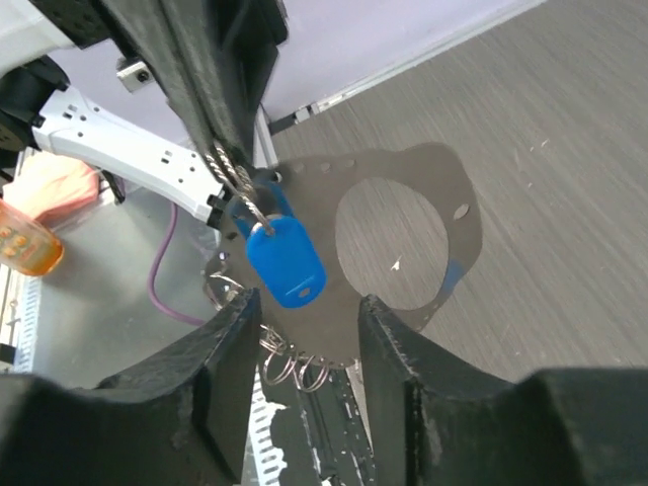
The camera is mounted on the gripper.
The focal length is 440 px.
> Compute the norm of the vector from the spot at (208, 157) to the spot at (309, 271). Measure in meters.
Approx. 0.050 m.
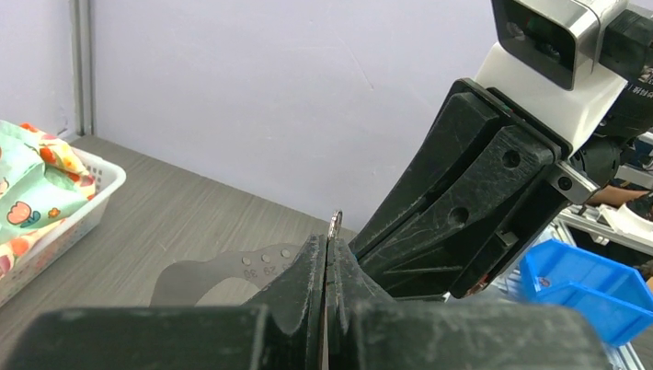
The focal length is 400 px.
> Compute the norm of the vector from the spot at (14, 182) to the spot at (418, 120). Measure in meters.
Approx. 0.653 m.
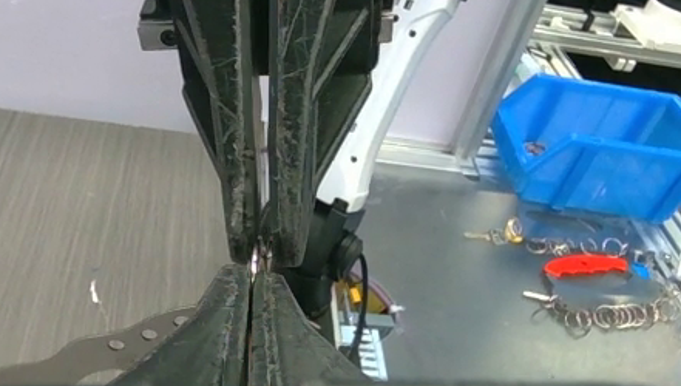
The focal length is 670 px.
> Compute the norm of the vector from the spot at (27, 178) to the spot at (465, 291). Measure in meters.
Approx. 0.502 m.
